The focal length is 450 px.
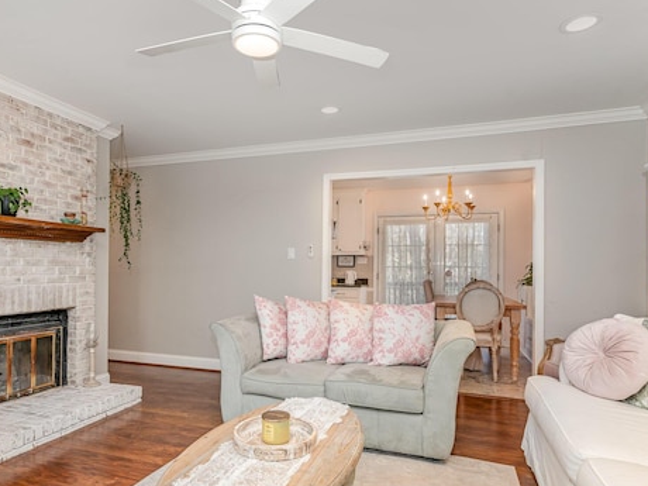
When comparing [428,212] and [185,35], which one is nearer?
[185,35]

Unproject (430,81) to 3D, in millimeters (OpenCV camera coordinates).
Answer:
(752, -1153, 3307)

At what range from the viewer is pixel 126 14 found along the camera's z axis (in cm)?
238

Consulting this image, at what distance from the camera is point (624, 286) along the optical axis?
3966 mm

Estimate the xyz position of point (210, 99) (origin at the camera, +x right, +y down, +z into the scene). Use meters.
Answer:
(-0.91, -1.15, 3.60)

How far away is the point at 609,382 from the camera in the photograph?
7.20 feet

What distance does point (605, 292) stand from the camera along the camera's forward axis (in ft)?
13.2

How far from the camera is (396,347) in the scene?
3.17 meters

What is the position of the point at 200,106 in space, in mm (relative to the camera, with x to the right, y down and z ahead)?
(-1037, -1140, 3754)

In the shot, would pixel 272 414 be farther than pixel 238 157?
No

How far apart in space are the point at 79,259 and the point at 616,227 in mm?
4707

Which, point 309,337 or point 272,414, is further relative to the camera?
point 309,337

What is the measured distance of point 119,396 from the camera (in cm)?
351

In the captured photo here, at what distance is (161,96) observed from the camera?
3546mm

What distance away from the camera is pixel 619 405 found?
215 centimetres

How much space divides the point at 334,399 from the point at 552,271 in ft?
8.14

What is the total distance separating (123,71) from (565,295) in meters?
4.02

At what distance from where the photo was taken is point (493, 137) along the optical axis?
4.32m

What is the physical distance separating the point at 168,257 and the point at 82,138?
5.75 ft

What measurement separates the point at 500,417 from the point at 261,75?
3.06m

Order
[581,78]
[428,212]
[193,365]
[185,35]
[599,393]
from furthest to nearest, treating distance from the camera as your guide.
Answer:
[428,212] > [193,365] > [581,78] > [185,35] > [599,393]

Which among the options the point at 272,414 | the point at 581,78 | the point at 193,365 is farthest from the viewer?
the point at 193,365

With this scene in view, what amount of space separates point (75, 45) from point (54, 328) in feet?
7.68
